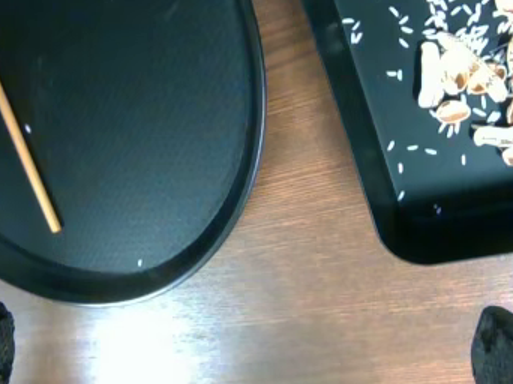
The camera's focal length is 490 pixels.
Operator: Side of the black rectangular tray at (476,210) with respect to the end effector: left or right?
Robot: right
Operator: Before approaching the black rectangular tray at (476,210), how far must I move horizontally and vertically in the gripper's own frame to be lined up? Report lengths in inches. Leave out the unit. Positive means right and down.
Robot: 5, 3
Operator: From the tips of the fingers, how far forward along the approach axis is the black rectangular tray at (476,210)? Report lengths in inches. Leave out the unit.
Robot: 7
